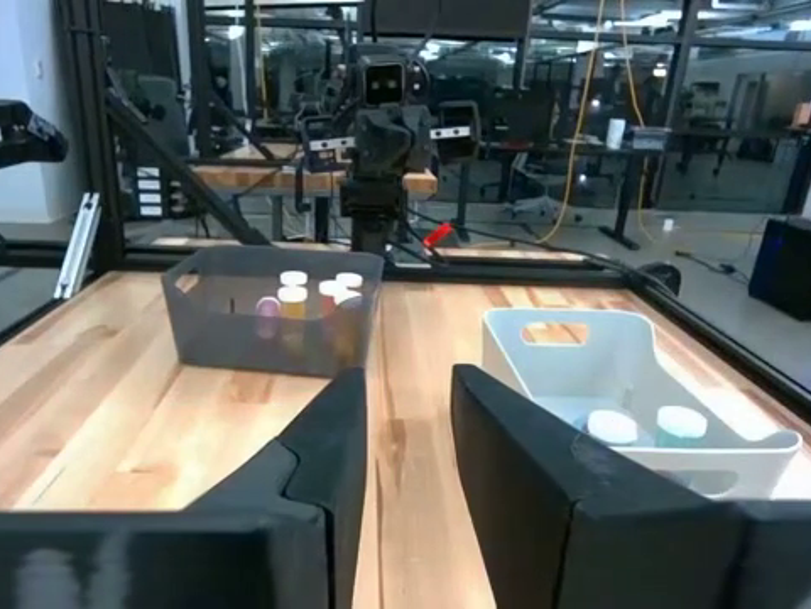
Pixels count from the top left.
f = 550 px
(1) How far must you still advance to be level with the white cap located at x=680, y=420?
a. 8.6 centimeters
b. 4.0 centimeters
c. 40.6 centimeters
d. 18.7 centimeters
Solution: d
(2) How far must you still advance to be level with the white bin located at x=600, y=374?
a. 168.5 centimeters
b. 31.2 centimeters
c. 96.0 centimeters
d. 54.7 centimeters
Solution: b
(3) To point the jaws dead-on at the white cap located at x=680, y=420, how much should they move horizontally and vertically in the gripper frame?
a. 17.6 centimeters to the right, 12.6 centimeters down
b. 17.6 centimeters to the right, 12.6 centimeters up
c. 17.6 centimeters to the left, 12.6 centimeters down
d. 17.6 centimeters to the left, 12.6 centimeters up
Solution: a
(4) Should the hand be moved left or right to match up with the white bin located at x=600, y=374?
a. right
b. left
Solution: a
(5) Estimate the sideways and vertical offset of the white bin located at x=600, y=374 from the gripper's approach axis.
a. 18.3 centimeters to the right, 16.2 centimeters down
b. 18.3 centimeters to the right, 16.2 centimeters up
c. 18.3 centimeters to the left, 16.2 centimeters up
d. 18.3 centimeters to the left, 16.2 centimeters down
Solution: a
